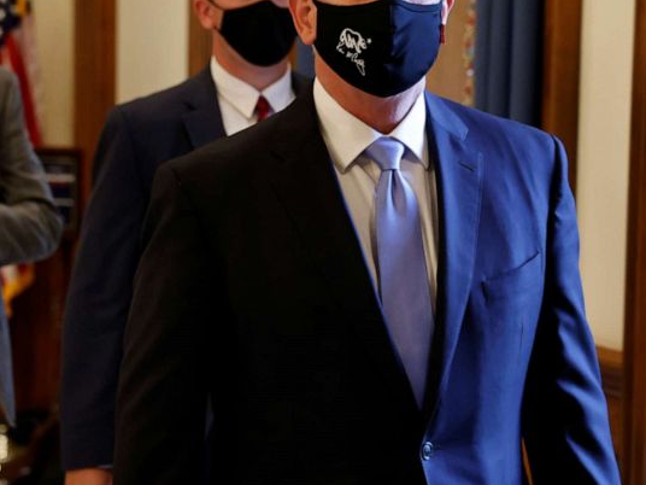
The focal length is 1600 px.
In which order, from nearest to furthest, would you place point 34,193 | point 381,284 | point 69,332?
1. point 381,284
2. point 69,332
3. point 34,193

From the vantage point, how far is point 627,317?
367cm

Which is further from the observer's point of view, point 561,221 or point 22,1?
point 22,1

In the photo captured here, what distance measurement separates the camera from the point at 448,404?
6.49 feet

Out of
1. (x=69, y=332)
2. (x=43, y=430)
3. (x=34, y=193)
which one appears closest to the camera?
(x=69, y=332)

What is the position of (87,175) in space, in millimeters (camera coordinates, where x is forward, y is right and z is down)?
(7874, -1162, -330)

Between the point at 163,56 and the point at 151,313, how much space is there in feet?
17.9

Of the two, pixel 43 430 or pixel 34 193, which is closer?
pixel 34 193

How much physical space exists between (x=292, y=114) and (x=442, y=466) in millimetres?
505

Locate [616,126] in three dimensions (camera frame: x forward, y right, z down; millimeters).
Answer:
(3887, 712, -282)

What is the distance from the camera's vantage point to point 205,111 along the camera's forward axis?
311cm

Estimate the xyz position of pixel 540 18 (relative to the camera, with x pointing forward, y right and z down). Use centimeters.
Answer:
(415, 56, -58)

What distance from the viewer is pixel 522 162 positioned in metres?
2.14

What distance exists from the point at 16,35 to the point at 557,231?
19.7 feet

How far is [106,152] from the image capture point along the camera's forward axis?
10.1 ft

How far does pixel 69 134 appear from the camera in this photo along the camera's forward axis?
8218 mm

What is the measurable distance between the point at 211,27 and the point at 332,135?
4.22 ft

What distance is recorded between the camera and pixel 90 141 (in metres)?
7.91

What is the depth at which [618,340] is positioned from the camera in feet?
12.9

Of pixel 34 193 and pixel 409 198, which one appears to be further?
pixel 34 193

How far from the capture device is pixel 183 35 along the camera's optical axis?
7056mm

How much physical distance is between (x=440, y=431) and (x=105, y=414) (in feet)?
3.80

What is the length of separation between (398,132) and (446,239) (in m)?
0.17
